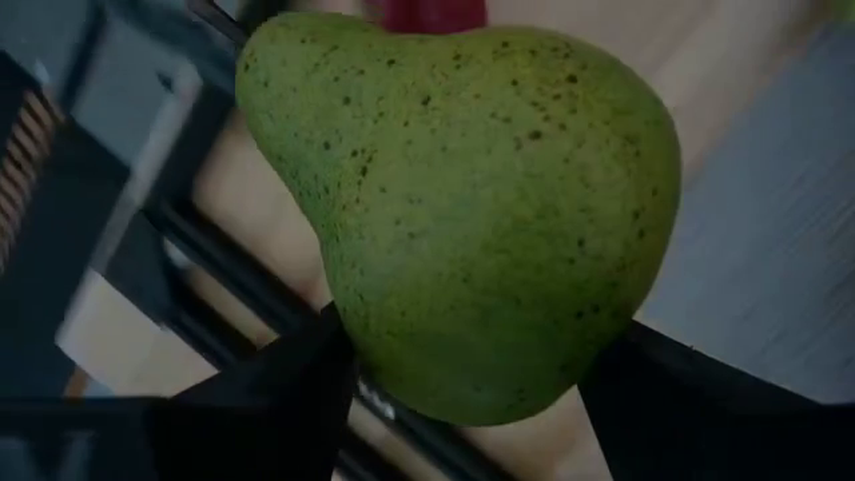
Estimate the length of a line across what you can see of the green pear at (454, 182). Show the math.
True size ≈ 7.5 cm
Endpoints: (439, 418), (464, 32)
Size in pixels = √((464 − 439)² + (418 − 32)²) = 387 px
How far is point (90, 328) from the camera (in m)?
0.338
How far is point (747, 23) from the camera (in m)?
0.199
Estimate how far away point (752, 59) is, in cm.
20.2
